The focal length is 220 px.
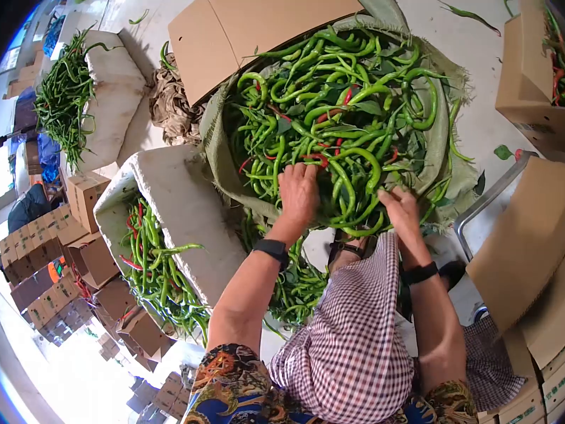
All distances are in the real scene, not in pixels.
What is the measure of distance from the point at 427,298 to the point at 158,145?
84.7 cm

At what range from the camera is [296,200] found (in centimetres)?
40.4

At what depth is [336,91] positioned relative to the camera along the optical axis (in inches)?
15.50

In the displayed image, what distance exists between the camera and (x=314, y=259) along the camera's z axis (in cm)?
61.9

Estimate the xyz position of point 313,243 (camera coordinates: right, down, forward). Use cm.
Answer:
(8.8, 8.9, 60.9)

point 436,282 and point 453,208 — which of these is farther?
point 453,208

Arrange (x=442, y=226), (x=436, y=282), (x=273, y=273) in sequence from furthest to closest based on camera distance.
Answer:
(x=442, y=226), (x=273, y=273), (x=436, y=282)

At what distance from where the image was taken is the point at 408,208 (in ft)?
1.087

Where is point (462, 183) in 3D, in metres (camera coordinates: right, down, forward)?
(0.424, -0.071, 0.380)

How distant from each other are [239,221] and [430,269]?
530 mm

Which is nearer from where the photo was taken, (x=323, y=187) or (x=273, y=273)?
(x=273, y=273)

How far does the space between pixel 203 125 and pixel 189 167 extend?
0.124 meters

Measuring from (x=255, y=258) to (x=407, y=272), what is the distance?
10.43 inches

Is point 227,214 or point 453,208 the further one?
point 227,214

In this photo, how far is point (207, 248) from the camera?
54.9cm

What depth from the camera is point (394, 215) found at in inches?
13.23

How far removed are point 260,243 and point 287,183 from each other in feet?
0.425

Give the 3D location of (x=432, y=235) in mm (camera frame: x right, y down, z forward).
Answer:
(405, 63, 483)

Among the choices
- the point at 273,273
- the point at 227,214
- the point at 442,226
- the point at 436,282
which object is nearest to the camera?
the point at 436,282

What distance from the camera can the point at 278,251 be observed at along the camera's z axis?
1.192 feet

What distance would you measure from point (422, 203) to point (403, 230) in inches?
8.17

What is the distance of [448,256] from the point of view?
472 mm

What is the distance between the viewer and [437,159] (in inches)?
14.58
